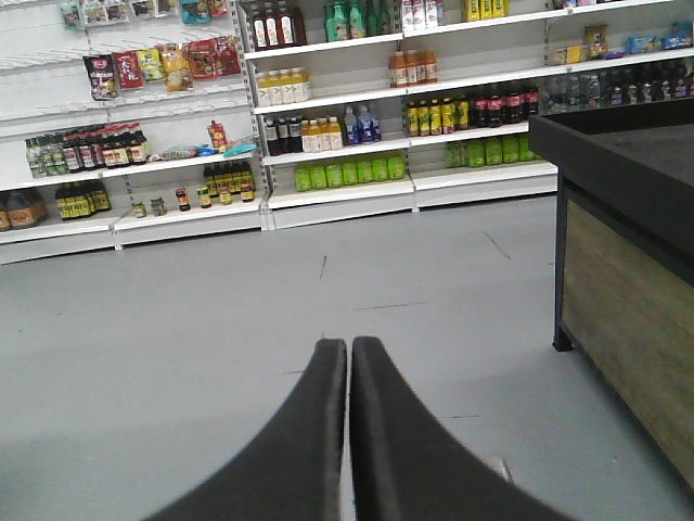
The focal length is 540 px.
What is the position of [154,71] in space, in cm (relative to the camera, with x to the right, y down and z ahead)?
(-115.0, -105.8, 330.5)

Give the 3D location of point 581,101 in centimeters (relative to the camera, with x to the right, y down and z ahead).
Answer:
(141.2, -84.4, 319.1)

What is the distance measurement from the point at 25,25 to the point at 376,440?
390.6cm

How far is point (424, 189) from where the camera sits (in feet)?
10.462

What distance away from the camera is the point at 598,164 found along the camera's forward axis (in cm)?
117.5

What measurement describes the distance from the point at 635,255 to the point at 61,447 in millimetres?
1634

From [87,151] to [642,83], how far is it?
3287 millimetres

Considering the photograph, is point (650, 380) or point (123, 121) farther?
point (123, 121)

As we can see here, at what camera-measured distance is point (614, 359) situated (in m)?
1.346

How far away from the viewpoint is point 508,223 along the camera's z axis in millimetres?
2892

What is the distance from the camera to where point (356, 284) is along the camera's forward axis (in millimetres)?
2340

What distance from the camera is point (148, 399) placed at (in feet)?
5.792

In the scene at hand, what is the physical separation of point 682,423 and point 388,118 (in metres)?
2.664

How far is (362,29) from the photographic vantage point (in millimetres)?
3062

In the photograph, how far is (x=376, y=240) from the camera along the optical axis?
2.779m

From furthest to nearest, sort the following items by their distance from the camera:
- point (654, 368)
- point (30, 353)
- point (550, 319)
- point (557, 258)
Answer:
point (30, 353)
point (550, 319)
point (557, 258)
point (654, 368)

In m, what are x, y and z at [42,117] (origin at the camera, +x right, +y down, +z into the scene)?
(-1.887, -0.796, 3.415)

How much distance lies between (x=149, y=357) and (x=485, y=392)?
121.8 cm

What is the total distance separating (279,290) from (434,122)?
147.6cm

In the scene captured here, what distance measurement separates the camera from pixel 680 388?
3.506 feet

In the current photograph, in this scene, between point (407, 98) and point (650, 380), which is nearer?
point (650, 380)

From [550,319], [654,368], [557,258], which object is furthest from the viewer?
[550,319]
